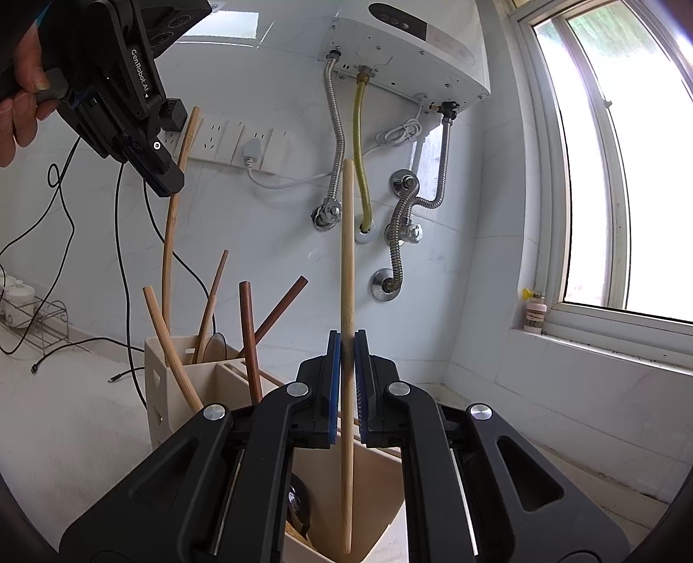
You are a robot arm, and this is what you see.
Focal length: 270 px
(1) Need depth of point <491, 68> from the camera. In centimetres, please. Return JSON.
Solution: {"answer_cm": 52.9}
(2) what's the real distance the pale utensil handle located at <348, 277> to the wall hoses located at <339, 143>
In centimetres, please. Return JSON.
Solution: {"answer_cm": 38.6}
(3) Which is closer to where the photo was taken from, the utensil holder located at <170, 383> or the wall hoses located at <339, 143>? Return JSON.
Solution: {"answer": "utensil holder"}
